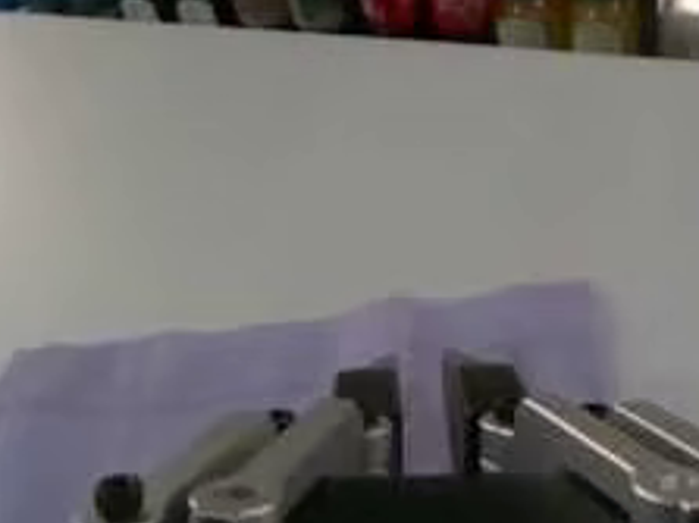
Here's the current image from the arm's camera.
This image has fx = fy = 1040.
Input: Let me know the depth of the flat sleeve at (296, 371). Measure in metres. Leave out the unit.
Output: 0.259
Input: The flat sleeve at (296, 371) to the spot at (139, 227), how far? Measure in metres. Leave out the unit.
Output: 0.082
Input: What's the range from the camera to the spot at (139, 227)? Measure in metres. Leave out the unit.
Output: 0.312
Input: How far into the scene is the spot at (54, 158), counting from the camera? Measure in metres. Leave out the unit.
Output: 0.349
